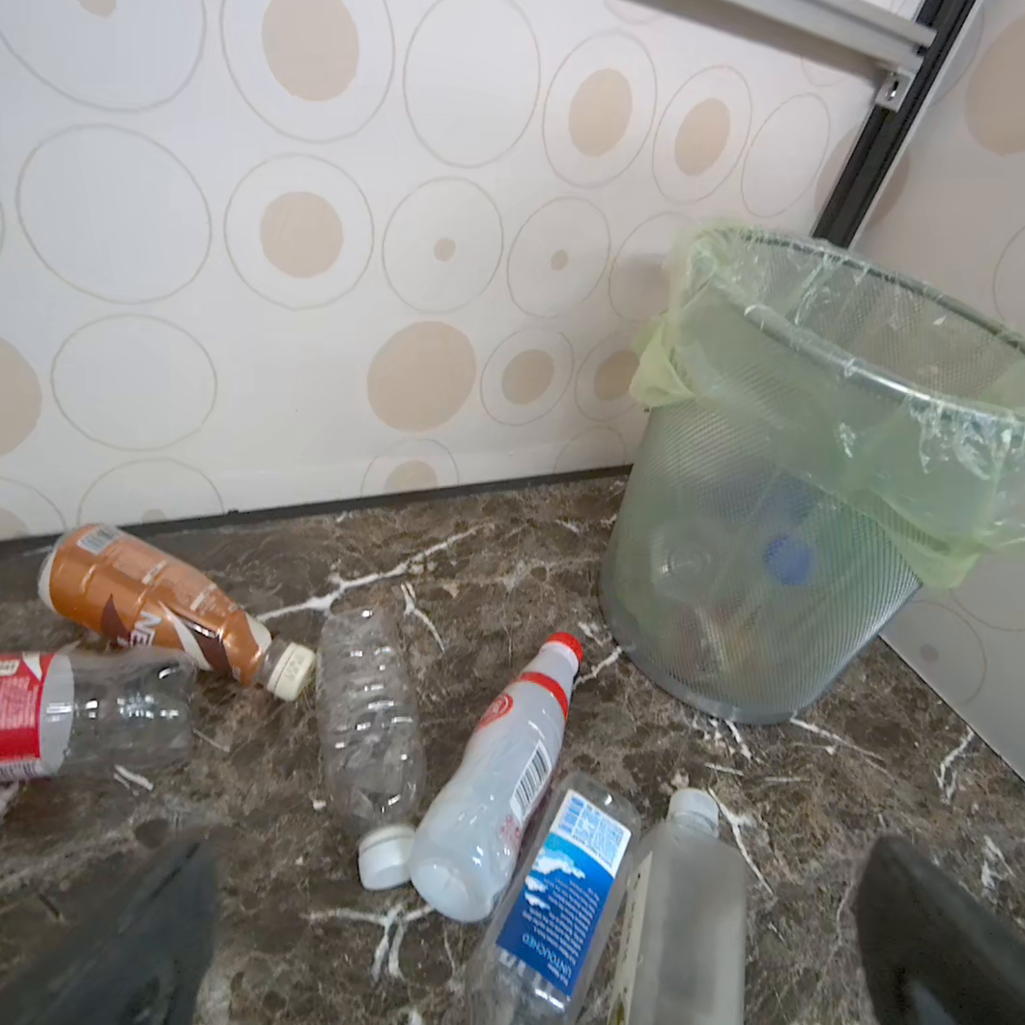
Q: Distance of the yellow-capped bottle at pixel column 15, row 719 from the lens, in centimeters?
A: 32 centimeters
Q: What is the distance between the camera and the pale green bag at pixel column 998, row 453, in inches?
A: 13 inches
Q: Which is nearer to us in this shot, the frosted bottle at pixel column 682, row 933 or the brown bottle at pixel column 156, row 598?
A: the frosted bottle
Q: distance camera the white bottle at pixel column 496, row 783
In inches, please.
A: 14 inches
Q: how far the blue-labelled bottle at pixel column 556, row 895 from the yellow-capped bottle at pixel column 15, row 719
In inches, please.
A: 11 inches
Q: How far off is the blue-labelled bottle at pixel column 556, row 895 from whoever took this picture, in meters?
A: 0.32 meters
